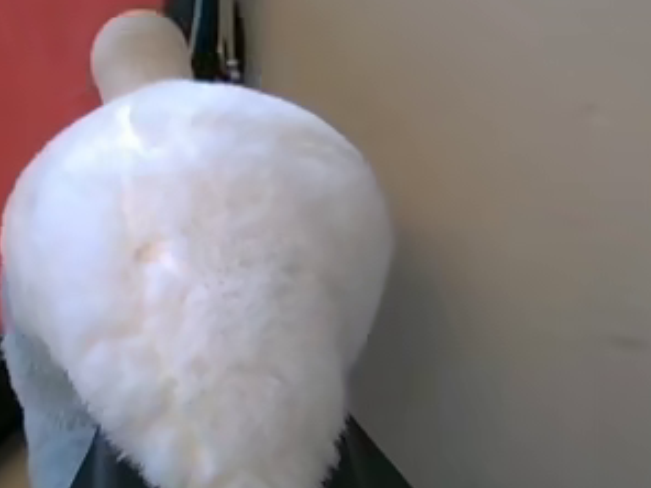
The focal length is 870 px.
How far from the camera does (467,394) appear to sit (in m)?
0.206

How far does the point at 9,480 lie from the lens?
0.647 ft

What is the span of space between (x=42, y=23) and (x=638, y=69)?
146 millimetres

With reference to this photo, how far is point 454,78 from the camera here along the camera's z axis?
0.734ft

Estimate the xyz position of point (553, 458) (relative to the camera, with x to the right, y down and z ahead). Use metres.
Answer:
(0.053, 0.050, 0.206)

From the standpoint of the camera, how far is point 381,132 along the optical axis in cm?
21.8

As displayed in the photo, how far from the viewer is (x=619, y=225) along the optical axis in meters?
0.219

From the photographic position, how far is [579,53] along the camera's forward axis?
22.9 centimetres

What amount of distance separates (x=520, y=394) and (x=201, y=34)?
11.2 cm

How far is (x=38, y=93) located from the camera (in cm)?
20.2

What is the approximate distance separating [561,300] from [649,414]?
0.033m

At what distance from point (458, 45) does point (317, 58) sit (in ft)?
0.115

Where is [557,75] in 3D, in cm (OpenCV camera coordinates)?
(5.6, -4.1, 22.7)

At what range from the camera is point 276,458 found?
9.7 centimetres

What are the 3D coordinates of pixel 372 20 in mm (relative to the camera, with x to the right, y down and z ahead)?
(11, -55, 225)

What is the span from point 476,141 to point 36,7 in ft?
0.366

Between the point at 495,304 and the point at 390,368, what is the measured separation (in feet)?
0.097

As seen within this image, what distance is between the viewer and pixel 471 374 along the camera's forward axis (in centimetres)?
20.8
